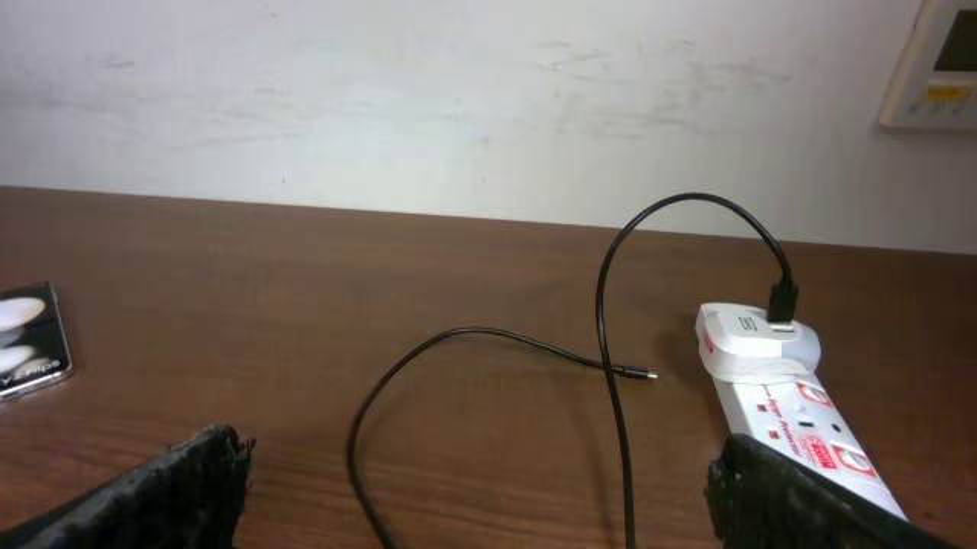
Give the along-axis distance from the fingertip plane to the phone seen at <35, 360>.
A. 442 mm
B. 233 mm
B. 233 mm
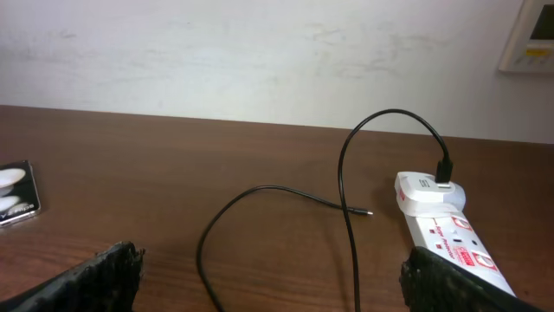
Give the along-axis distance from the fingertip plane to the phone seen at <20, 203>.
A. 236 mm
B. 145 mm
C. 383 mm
A. 236 mm
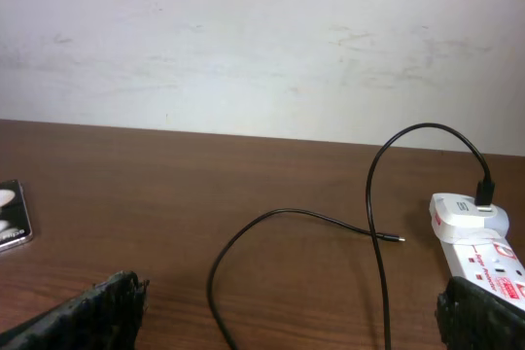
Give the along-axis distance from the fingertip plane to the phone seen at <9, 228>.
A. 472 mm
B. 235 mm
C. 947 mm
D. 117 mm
B. 235 mm
